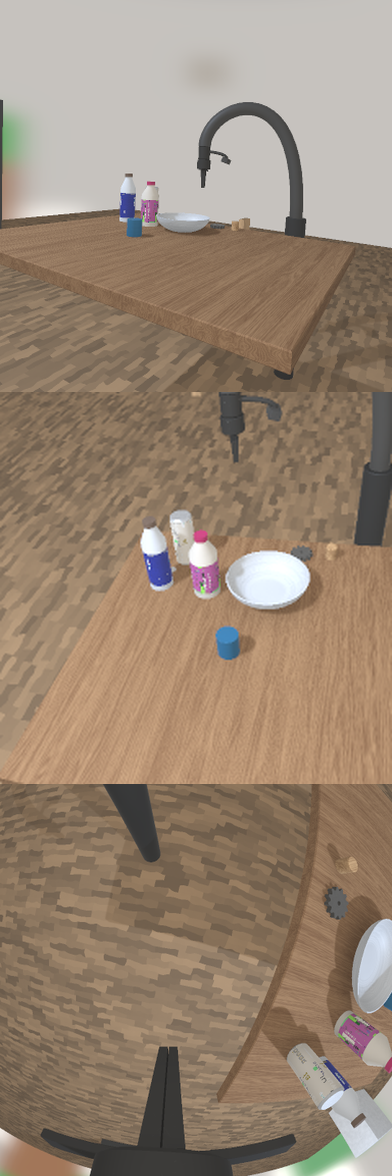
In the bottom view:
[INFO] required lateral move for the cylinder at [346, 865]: Right
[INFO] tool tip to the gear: 31.9 cm
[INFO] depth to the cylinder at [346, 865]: 18.4 cm
